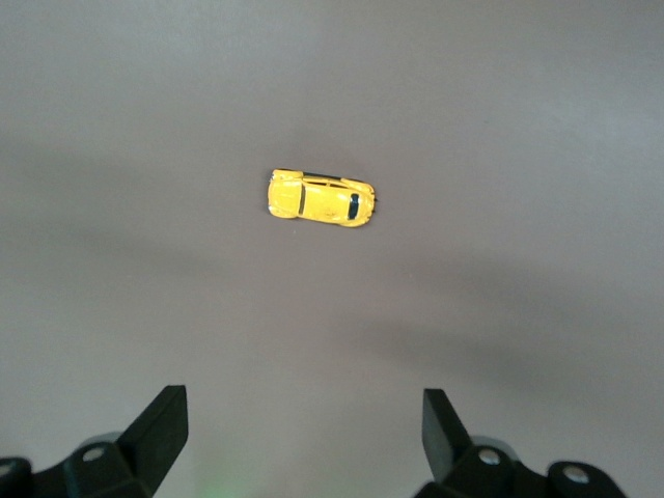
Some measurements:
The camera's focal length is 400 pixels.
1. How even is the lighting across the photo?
The lighting is soft but a little uneven, with faint shadows and paler patches.
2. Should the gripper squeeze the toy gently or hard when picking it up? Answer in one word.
Gently
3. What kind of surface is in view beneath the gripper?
It is a plain, smooth grey surface.
4. Is the car located at (320, 198) nearer to the point the photo was taken from than the spot at pixel (275, 380)? Format: JSON
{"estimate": true}
5. Which is closer: the spot at pixel (611, 481), the spot at pixel (588, 25)? Format: JSON
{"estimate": "spot at pixel (611, 481)"}
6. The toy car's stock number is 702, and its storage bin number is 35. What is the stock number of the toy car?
The toy car's stock number is 702.
